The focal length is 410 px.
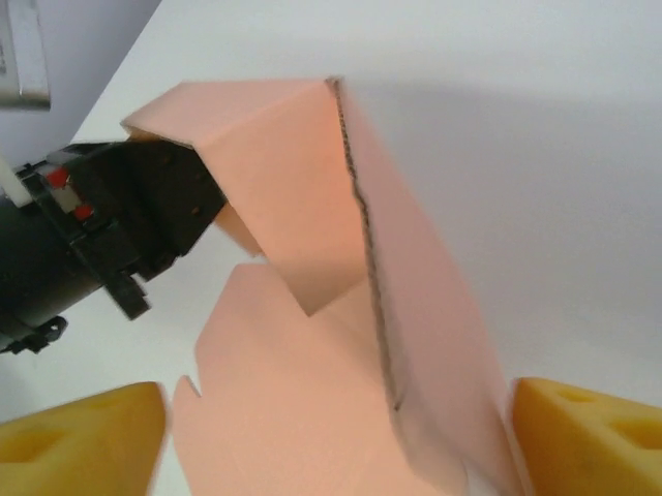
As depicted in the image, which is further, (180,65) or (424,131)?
(180,65)

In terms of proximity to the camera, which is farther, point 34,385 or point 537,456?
point 34,385

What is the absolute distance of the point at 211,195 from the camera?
21.2 cm

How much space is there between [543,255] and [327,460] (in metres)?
0.207

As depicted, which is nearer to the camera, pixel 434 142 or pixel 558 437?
pixel 558 437

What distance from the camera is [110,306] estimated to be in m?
0.412

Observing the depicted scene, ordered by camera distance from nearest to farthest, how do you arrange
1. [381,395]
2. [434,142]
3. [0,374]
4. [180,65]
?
[381,395] → [434,142] → [0,374] → [180,65]

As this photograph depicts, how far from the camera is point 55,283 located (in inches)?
7.46

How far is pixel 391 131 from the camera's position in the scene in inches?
14.38

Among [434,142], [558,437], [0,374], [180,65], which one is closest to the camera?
[558,437]

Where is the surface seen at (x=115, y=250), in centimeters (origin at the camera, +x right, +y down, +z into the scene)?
(-10.2, 0.2, 18.7)

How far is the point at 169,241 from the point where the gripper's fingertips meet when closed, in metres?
0.147

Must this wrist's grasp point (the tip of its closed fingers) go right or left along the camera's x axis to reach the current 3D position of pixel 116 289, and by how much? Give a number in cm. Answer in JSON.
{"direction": "left", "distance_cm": 10.2}

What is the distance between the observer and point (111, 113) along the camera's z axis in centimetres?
54.3

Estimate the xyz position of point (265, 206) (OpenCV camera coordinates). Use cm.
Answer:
(-2.2, -1.3, 13.3)

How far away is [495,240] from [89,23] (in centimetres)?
61.0

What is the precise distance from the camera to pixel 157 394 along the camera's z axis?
0.089m

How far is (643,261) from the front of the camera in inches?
10.09

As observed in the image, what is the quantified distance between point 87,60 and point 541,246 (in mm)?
630

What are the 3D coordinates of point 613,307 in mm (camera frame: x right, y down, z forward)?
(178, 38, 253)

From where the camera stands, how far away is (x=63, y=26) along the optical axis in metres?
0.534

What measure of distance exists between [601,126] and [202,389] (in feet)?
1.230

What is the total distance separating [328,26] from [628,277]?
0.383 meters

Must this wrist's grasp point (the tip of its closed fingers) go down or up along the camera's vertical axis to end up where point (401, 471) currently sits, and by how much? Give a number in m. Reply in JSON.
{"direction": "down", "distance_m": 0.109}

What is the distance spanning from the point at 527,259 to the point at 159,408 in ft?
0.858

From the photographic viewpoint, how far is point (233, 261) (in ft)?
1.232

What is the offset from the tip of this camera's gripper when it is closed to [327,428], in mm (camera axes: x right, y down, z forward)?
(-5, 93, 192)
